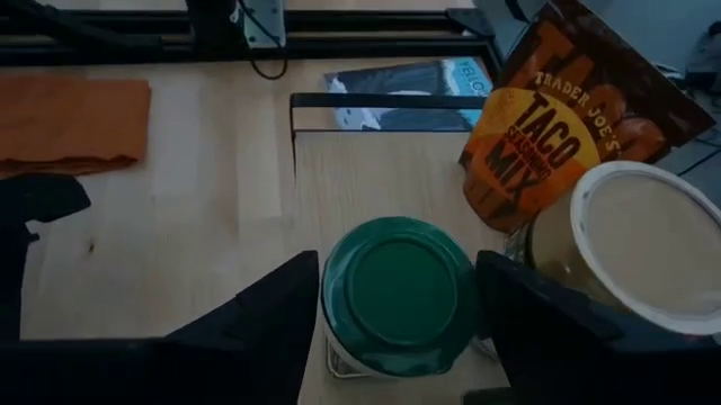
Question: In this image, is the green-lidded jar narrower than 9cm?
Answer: Yep

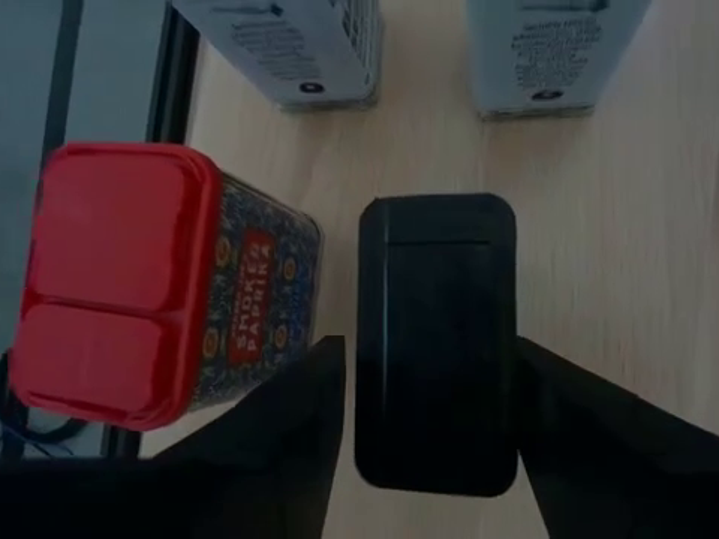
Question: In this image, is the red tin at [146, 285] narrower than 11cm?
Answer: Yep

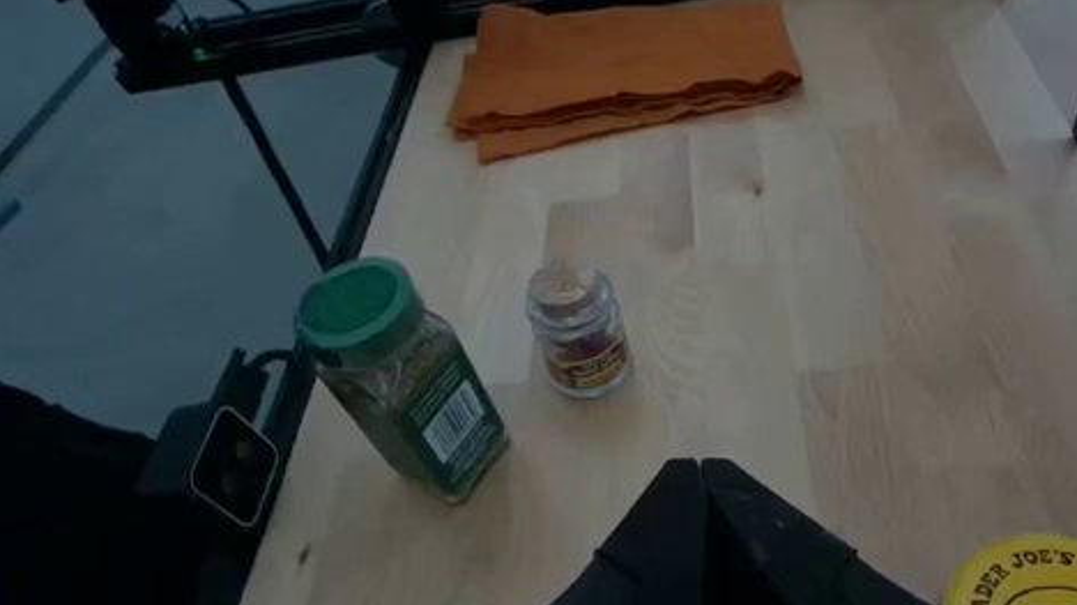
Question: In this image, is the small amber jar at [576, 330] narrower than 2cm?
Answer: Nope

